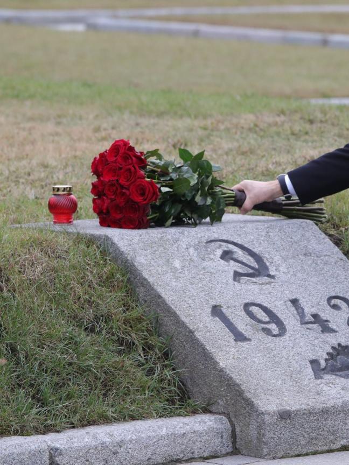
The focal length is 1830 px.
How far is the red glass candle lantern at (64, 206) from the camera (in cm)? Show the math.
Opposite edges: (62, 184), (62, 224)
Real span: about 17.3 cm
Span in pixels = 224 - 184 = 40 px
Depth = focal length * real span / span in pixels = 1830 * 17.3 / 40 = 791.5 cm
